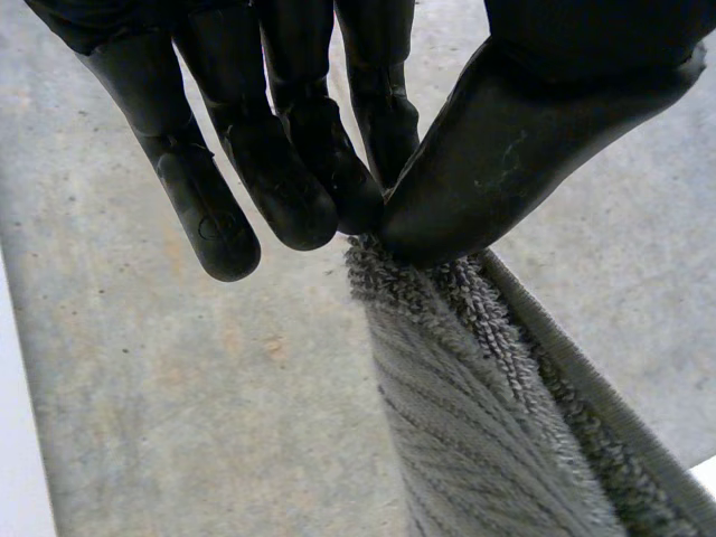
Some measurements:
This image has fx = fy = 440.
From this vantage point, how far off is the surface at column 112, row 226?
roughly 64.8 centimetres
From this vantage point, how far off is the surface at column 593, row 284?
roughly 76.5 centimetres
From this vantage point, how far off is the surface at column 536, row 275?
roughly 75.0 centimetres
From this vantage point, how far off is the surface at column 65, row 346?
roughly 59.8 centimetres
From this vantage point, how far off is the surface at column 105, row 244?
roughly 64.0 centimetres
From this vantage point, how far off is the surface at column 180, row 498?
roughly 57.7 centimetres
